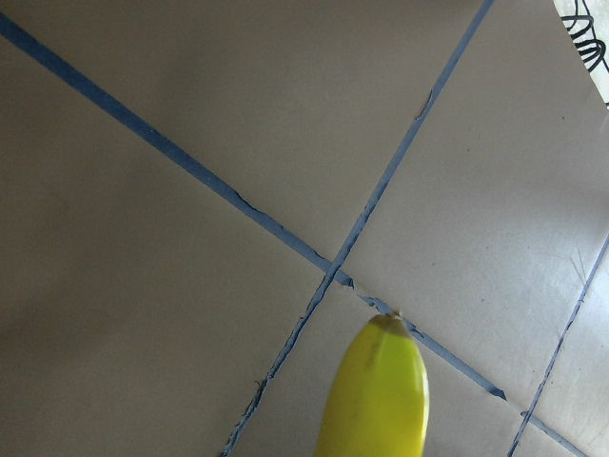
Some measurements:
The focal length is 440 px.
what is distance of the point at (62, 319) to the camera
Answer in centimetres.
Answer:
Approximately 27.7 cm.
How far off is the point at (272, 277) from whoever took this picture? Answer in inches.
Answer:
Approximately 13.9 in.
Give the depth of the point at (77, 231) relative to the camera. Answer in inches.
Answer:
Approximately 10.8 in.
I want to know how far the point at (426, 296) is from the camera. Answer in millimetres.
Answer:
Approximately 450 mm.
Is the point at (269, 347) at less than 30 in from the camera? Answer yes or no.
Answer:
Yes.
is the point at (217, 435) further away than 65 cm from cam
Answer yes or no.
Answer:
No.
